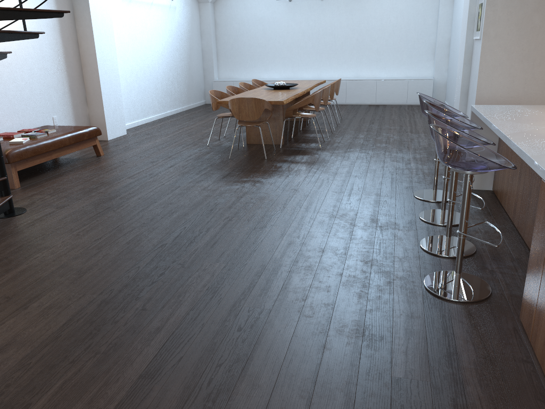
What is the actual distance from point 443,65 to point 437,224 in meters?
8.41

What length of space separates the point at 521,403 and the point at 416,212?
7.93ft

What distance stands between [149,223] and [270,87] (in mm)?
4986

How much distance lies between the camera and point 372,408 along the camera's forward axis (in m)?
2.01

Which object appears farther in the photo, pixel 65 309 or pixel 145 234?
pixel 145 234

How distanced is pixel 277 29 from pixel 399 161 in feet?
24.1

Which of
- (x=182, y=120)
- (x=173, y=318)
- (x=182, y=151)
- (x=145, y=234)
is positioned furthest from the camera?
(x=182, y=120)

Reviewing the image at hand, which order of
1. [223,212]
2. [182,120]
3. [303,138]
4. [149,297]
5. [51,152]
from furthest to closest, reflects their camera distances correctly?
[182,120]
[303,138]
[51,152]
[223,212]
[149,297]

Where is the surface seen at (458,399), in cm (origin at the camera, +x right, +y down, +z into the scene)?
(81, 85, 205)

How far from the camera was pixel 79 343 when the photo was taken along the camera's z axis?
99.0 inches

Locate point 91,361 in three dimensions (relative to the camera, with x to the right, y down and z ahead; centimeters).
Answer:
(-91, 79, 237)

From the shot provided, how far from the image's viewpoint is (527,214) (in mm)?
3563

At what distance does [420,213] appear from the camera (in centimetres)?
423

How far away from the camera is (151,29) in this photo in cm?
991

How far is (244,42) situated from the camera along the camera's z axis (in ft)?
40.9

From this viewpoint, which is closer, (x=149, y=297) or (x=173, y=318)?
(x=173, y=318)

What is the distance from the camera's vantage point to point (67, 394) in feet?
7.03

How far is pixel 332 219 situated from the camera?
13.7ft

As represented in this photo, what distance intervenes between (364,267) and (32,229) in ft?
9.47

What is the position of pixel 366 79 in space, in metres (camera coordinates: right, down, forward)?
(2.30, -3.07, 11.55)

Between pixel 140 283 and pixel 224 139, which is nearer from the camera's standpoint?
pixel 140 283

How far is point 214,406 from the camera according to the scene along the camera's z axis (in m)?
2.05

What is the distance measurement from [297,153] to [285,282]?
385 centimetres
